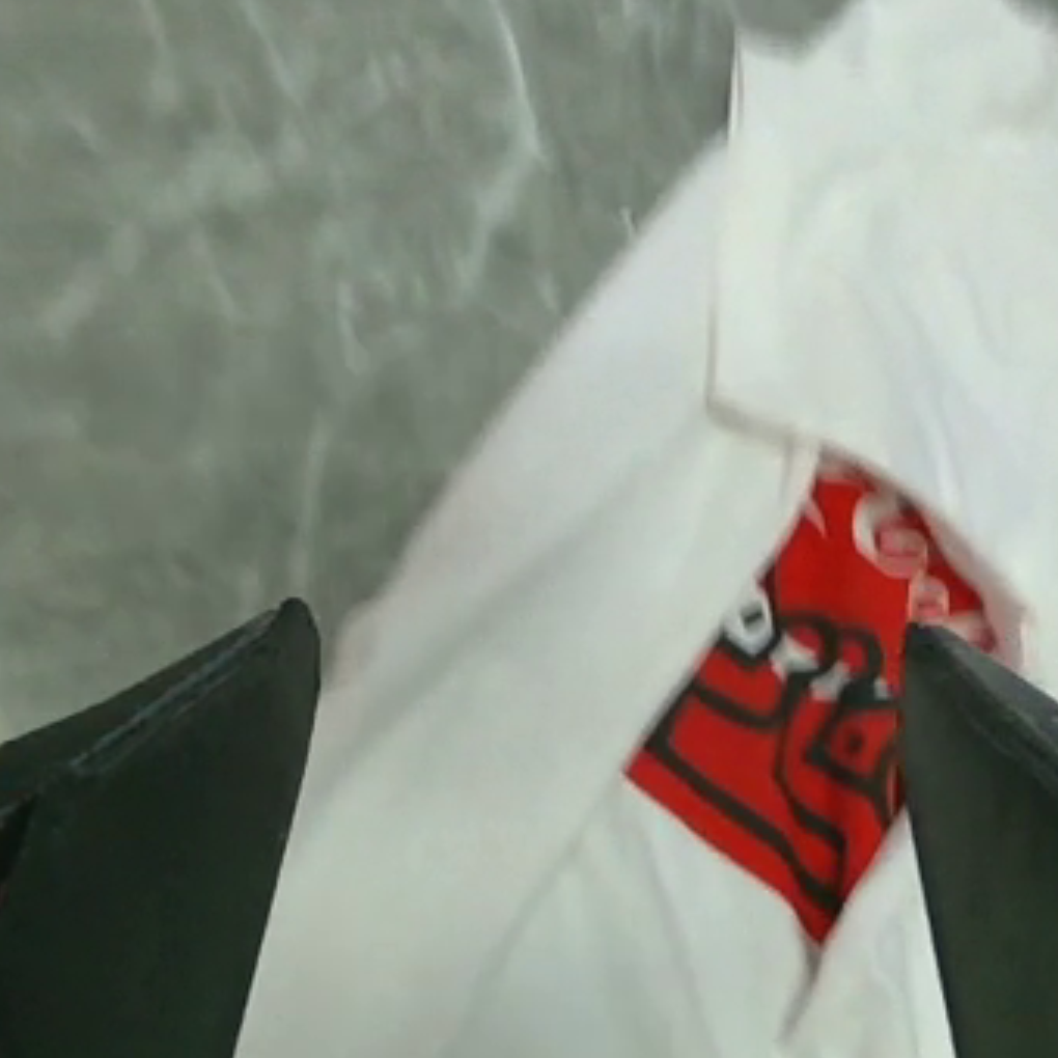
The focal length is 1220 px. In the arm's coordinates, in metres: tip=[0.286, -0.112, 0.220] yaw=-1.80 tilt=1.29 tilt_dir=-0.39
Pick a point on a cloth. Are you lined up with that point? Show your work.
Cloth: at (536, 1019)
Spot straight below the gripper: (257, 813)
Offset right in the picture ~ 0.084 m
Offset up in the picture ~ -0.050 m
Picture right, in the arm's axes = (cos(yaw), sin(yaw)) = (cos(-1.80), sin(-1.80)) = (-0.227, -0.974)
Picture up, in the arm's axes = (-sin(yaw), cos(yaw)) = (0.974, -0.227)
Move = offset right * picture right + offset up * picture up = 0.084 * (-0.227, -0.974) + (-0.050) * (0.974, -0.227) = (-0.068, -0.070) m
New position = tip + move = (0.286, -0.112) + (-0.068, -0.070) = (0.218, -0.182) m
Distance to move = sqrt((-0.068)**2 + (-0.070)**2) = 0.098 m
Lined up (within 0.02 m)? 0.098 >= 0.02, so no
